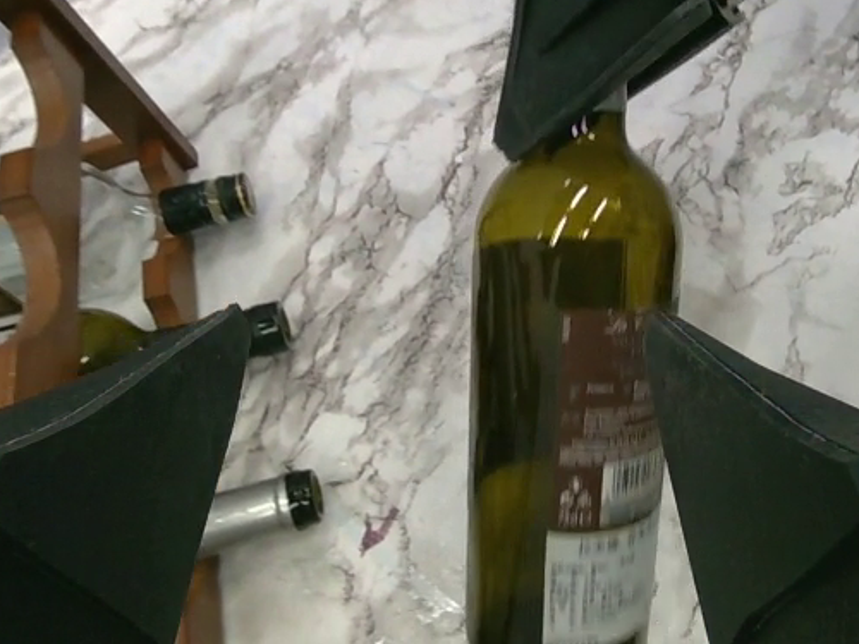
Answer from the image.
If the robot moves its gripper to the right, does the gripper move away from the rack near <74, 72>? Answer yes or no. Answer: Yes.
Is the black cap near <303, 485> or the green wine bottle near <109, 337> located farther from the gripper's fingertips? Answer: green wine bottle
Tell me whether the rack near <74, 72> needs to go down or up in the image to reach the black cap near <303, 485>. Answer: down
